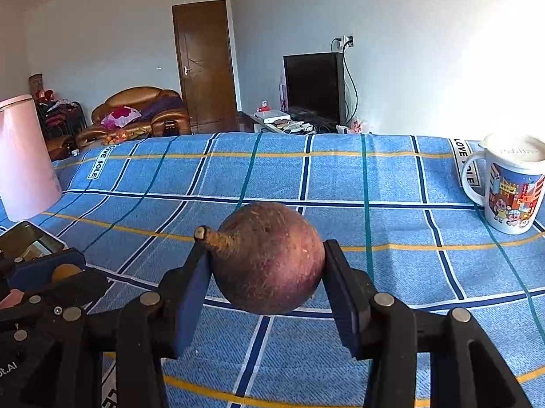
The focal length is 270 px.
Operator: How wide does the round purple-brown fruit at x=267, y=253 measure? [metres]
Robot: around 0.043 metres
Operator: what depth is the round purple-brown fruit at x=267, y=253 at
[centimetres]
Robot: around 9.3 centimetres
